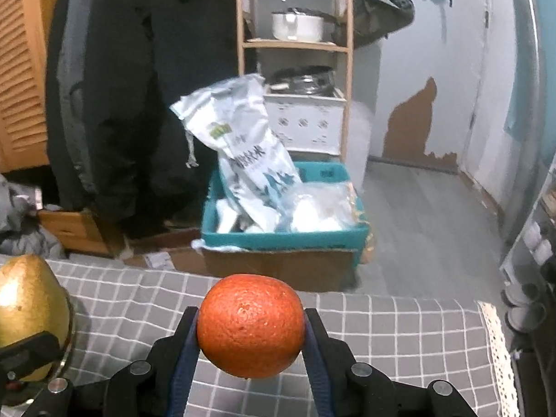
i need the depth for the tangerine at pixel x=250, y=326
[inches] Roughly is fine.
Around 4 in.

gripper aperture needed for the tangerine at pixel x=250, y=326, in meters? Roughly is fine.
Around 0.04 m.

